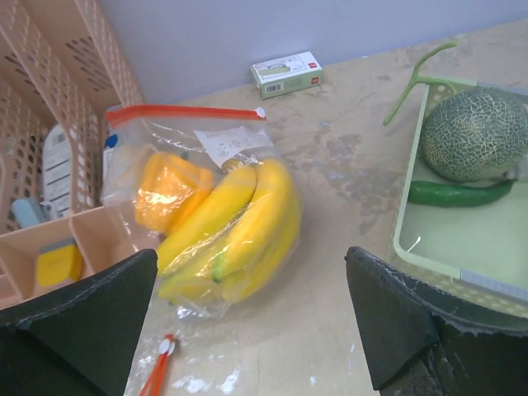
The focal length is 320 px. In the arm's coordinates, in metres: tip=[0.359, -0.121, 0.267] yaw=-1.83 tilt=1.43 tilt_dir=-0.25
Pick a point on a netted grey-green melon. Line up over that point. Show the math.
Netted grey-green melon: pixel (473, 138)
Spot straight below the gripper: (273, 348)
Offset right in the picture ≈ 0.235 m
Offset up in the picture ≈ 0.197 m
Picture right, in the arm's axes = (cos(yaw), sin(yaw)) = (cos(-1.83), sin(-1.83)) = (-0.256, -0.967)
Picture up, in the arm's axes = (-sin(yaw), cos(yaw)) = (0.967, -0.256)
Move = offset right × picture right + offset up × picture up = 0.235 × (-0.256, -0.967) + 0.197 × (0.967, -0.256) = (0.130, -0.278) m
Goal = tip + move = (0.359, -0.121) + (0.130, -0.278) = (0.489, -0.399) m
Distance to move = √(0.130² + (-0.278)²) = 0.307 m
Lined up before moving (within 0.02 m)? 0.307 ≥ 0.02, so no
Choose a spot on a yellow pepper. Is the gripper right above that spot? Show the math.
Yellow pepper: pixel (175, 186)
Spot straight below the gripper: (273, 348)
Offset right in the picture ≈ -0.084 m
Offset up in the picture ≈ 0.116 m
Picture right, in the arm's axes = (cos(yaw), sin(yaw)) = (cos(-1.83), sin(-1.83)) = (-0.256, -0.967)
Picture up, in the arm's axes = (-sin(yaw), cos(yaw)) = (0.967, -0.256)
Move = offset right × picture right + offset up × picture up = -0.084 × (-0.256, -0.967) + 0.116 × (0.967, -0.256) = (0.134, 0.052) m
Goal = tip + move = (0.359, -0.121) + (0.134, 0.052) = (0.493, -0.069) m
Distance to move = √(0.134² + 0.052²) = 0.144 m
Lined up (within 0.02 m)? 0.144 ≥ 0.02, so no
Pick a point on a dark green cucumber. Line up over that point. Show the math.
Dark green cucumber: pixel (424, 193)
Spot straight below the gripper: (273, 348)
Offset right in the picture ≈ 0.201 m
Offset up in the picture ≈ 0.175 m
Picture right, in the arm's axes = (cos(yaw), sin(yaw)) = (cos(-1.83), sin(-1.83)) = (-0.256, -0.967)
Picture up, in the arm's axes = (-sin(yaw), cos(yaw)) = (0.967, -0.256)
Move = offset right × picture right + offset up × picture up = 0.201 × (-0.256, -0.967) + 0.175 × (0.967, -0.256) = (0.118, -0.239) m
Goal = tip + move = (0.359, -0.121) + (0.118, -0.239) = (0.477, -0.360) m
Distance to move = √(0.118² + (-0.239)²) = 0.267 m
Lined up before moving (within 0.02 m)? 0.267 ≥ 0.02, so no
